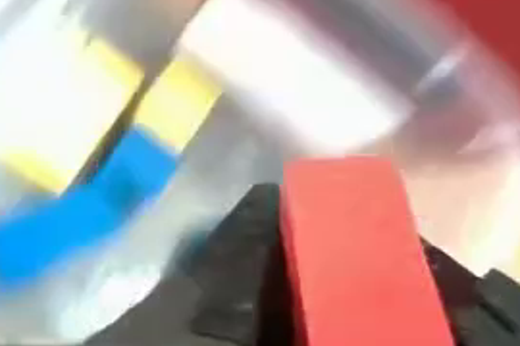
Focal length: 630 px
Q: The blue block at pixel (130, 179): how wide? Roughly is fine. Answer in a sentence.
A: In reality, the blue block at pixel (130, 179) is 3 cm wide.
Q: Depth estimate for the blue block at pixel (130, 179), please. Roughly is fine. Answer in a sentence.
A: In this image, the depth of the blue block at pixel (130, 179) is roughly 30 cm.
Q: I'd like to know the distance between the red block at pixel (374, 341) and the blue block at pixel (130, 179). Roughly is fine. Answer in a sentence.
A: Going straight from the red block at pixel (374, 341) to the blue block at pixel (130, 179) covers 25 cm.
